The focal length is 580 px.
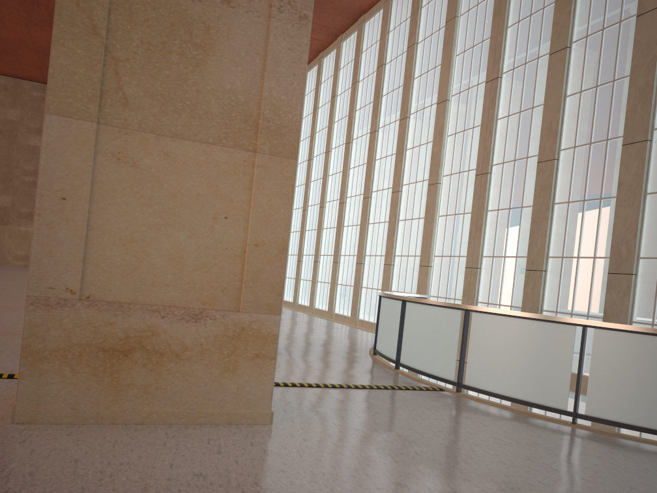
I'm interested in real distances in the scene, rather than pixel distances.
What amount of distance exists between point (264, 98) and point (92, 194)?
8.06ft

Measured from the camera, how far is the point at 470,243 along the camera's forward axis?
71.2 ft

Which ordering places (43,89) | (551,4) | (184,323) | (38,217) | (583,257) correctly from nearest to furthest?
(38,217)
(184,323)
(583,257)
(551,4)
(43,89)

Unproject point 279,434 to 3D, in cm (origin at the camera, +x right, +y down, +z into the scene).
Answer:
(-62, 235, 707)

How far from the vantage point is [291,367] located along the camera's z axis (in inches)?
486

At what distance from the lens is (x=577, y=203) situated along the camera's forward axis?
17309mm

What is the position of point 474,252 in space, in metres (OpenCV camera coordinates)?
(5.42, 0.21, 21.40)

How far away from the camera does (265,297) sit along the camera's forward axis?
7.54m

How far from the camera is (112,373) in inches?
269

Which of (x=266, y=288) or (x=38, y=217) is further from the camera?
(x=266, y=288)

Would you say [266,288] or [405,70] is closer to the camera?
[266,288]

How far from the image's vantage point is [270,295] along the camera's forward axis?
756 cm

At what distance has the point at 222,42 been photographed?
7406 millimetres

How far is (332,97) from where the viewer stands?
37419mm

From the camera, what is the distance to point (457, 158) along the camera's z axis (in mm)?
23532

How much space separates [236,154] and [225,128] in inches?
13.6

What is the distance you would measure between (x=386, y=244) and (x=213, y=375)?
839 inches

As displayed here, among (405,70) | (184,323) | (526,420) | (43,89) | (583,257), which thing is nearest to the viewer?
(184,323)

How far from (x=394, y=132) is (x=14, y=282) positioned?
21398mm

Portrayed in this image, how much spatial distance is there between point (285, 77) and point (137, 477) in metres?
5.13

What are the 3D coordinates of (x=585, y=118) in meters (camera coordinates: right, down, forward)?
(7.67, -3.81, 17.48)

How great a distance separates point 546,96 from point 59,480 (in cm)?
1823

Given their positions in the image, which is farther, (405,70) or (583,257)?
(405,70)
